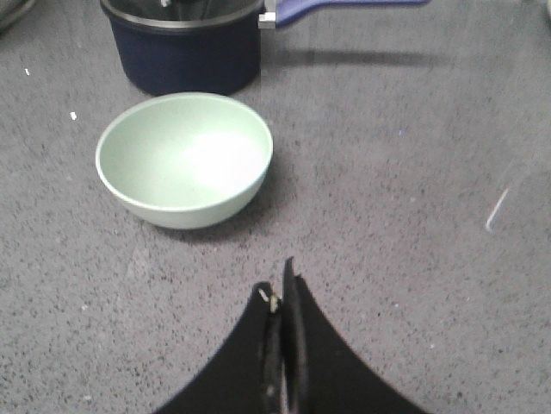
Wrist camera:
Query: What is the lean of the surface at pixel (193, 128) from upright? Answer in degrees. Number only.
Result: 25
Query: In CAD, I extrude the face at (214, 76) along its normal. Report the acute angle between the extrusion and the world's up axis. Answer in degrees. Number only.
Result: 86
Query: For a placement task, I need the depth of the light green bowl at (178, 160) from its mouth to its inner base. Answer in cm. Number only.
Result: 5.6
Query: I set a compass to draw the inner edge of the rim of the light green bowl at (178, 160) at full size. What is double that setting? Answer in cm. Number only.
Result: 13.1
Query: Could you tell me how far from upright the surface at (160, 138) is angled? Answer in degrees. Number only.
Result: 23
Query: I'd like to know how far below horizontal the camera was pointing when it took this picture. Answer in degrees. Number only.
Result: 50
